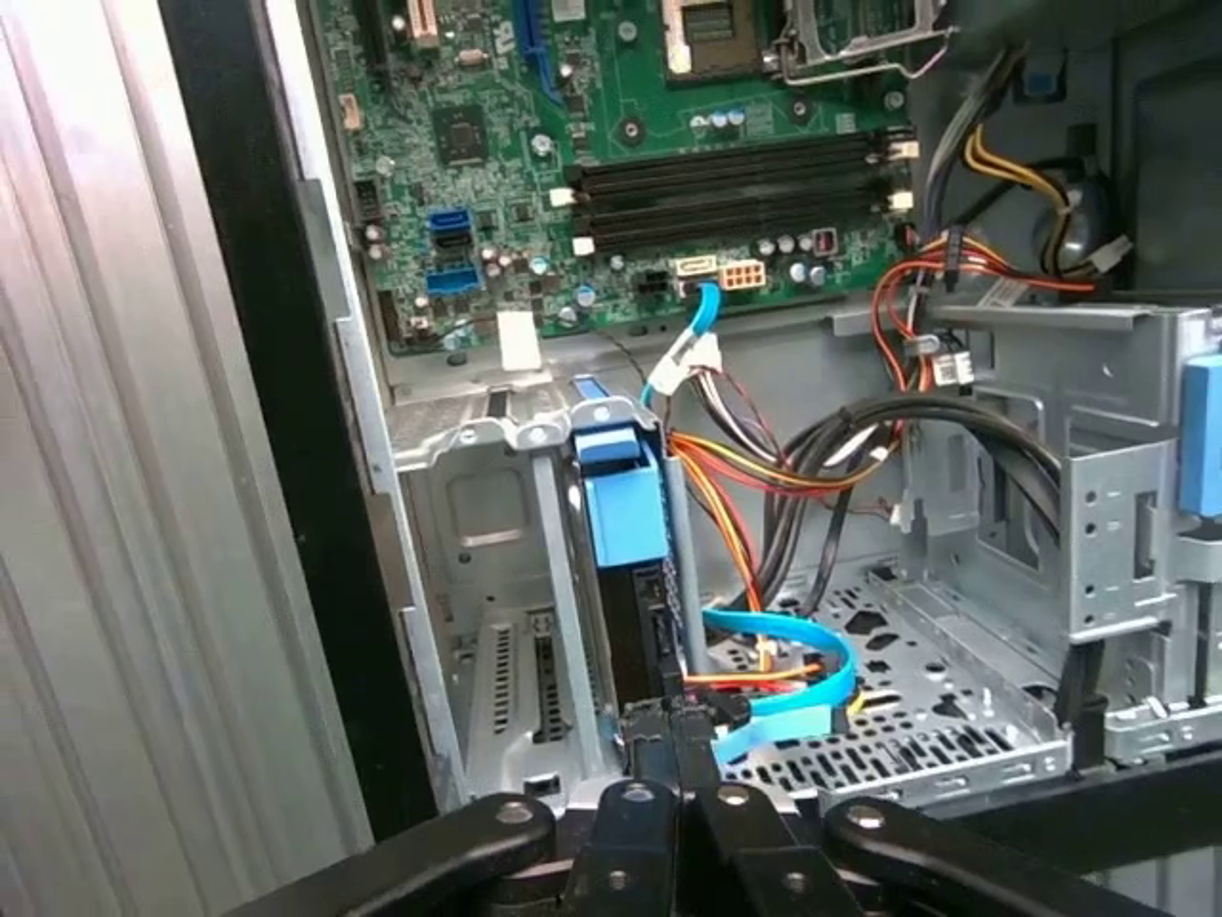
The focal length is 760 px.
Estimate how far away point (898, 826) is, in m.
0.100
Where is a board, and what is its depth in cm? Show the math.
Position in the image: (447, 132)
Edge pixels: (352, 180), (902, 108)
Size in pixels = √((902 - 352)² + (180 - 108)²) = 555 px
Real size ≈ 24.4 cm
Distance = focal length · real size / size in pixels = 760 · 24.4 / 555 = 33.4 cm
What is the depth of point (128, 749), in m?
0.379
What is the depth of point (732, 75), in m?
0.326
